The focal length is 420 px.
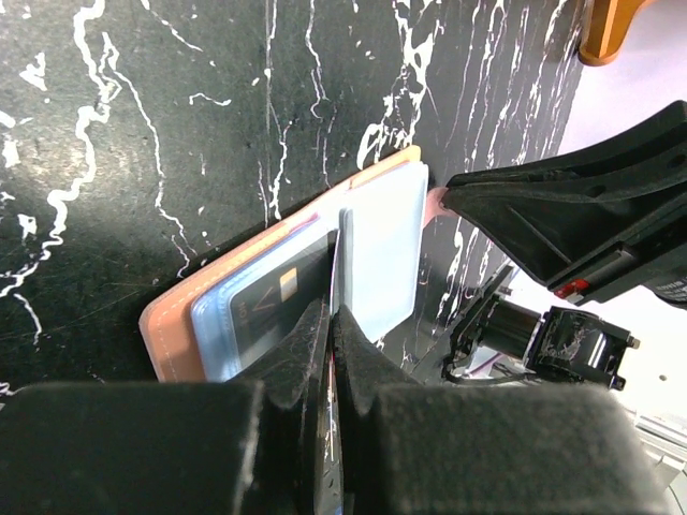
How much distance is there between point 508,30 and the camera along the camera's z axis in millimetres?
276

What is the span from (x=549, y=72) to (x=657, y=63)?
0.883ft

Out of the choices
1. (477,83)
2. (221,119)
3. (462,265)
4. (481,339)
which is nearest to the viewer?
(221,119)

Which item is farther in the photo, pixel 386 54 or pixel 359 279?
pixel 359 279

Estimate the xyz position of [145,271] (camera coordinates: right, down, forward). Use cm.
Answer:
(-5.0, 0.3, 11.1)

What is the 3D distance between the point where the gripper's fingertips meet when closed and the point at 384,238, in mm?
64

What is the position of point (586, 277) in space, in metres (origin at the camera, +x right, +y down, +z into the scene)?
(0.137, 0.009, 0.227)

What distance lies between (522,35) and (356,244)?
0.768 feet

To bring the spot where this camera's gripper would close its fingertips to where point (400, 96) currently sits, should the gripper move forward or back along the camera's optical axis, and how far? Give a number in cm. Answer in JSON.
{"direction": "forward", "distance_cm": 4.0}

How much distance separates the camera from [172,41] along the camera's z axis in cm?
9.6

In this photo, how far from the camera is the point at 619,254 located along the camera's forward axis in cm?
20.7

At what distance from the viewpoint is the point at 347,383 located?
0.267 ft

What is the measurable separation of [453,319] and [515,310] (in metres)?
0.122

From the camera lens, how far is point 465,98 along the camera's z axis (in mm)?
253

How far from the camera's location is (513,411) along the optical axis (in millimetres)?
33

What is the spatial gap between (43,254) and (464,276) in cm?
35.9

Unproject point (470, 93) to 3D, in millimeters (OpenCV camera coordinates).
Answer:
(83, -102, 257)

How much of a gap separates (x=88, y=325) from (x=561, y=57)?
49.8 centimetres

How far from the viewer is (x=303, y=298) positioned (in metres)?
0.160

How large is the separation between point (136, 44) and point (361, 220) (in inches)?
4.28

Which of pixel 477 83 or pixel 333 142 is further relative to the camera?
pixel 477 83

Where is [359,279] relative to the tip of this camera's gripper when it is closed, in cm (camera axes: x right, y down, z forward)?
(1.2, -1.0, 4.4)

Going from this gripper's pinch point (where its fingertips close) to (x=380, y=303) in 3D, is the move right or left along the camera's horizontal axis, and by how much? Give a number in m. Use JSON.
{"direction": "right", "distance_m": 0.025}

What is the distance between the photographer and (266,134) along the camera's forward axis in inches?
5.13

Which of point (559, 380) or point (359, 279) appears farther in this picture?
point (559, 380)

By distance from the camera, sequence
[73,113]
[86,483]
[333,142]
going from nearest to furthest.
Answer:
1. [86,483]
2. [73,113]
3. [333,142]

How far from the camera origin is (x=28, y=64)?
0.250 ft
